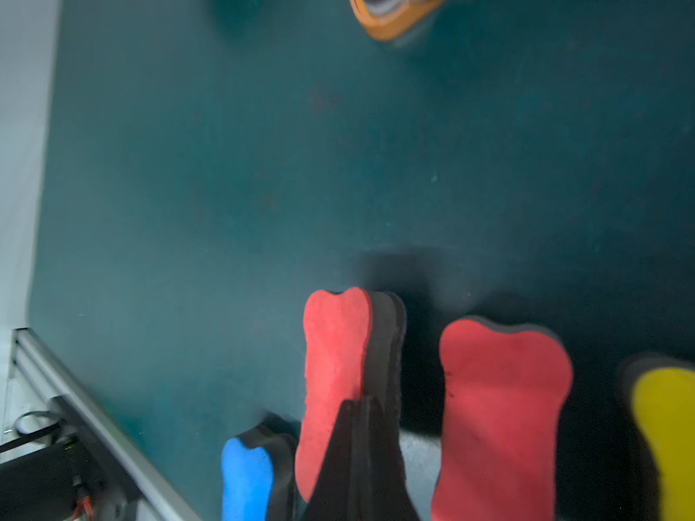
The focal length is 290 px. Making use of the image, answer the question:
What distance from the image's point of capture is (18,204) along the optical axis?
40.2 centimetres

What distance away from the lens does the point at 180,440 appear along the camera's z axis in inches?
8.05

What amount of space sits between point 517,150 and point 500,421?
0.291 ft

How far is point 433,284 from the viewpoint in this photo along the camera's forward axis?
123 mm

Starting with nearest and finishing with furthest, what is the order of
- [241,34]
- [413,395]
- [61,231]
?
[413,395] < [241,34] < [61,231]

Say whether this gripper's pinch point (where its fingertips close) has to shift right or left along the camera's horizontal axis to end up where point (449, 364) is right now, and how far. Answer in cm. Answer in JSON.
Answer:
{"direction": "right", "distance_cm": 3.0}

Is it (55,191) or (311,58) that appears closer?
(311,58)

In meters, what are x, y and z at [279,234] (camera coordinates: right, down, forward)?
(-0.039, -0.014, 0.168)

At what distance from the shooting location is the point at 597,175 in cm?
9.8

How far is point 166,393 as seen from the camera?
0.21m

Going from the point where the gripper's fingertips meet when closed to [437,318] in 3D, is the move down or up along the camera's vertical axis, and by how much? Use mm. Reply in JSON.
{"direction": "up", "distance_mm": 28}

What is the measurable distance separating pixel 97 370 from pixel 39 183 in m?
0.32

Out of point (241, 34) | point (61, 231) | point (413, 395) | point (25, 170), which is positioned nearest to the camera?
point (413, 395)

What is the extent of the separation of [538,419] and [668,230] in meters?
0.07

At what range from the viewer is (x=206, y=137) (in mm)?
209

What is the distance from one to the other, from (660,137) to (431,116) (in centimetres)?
7.4

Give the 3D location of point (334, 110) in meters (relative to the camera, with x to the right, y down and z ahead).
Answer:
(-0.007, -0.074, 0.154)

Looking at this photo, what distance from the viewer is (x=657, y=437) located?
74mm

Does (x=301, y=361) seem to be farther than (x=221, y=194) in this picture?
No

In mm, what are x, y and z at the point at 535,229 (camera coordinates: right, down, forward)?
(68, -11, 106)

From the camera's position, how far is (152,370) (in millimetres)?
227

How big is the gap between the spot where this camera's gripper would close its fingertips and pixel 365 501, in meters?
0.03

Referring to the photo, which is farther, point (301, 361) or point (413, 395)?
point (301, 361)

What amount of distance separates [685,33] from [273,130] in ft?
0.56

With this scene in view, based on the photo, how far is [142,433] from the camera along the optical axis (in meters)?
0.23

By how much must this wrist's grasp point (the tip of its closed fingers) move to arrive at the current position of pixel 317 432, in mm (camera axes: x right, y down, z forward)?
(-14, 5, 6)

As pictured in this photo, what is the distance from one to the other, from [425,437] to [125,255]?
11.06 inches
